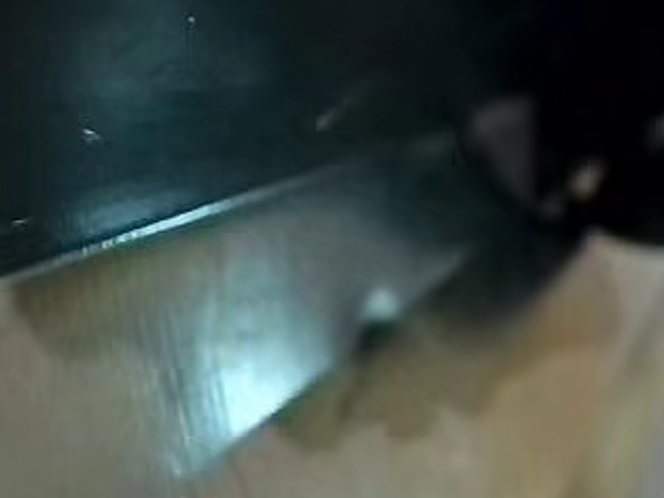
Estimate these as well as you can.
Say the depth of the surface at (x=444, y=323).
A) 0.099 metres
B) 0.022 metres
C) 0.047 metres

A)

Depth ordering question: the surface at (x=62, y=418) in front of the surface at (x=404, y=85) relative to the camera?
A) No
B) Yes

B)

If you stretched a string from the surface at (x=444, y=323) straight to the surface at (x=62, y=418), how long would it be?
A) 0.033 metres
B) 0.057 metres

B)

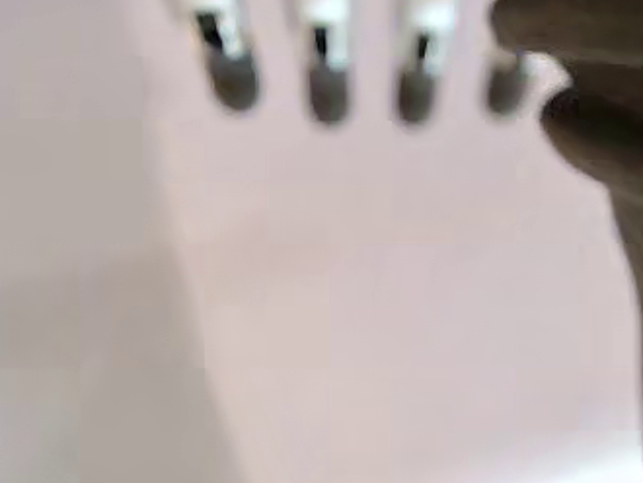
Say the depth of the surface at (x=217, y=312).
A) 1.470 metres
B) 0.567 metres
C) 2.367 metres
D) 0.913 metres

B)

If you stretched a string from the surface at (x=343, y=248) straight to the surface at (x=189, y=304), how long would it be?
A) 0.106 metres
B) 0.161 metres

B)

